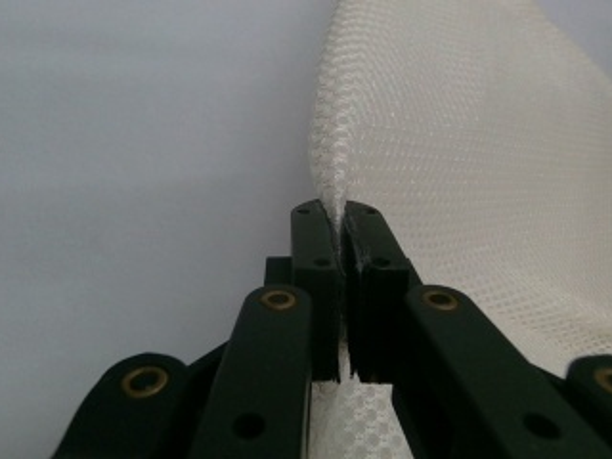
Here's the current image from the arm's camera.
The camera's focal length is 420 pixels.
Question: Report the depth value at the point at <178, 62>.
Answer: 178 mm.

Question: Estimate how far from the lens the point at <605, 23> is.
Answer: 354 mm.

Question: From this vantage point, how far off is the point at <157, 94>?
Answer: 168 mm.

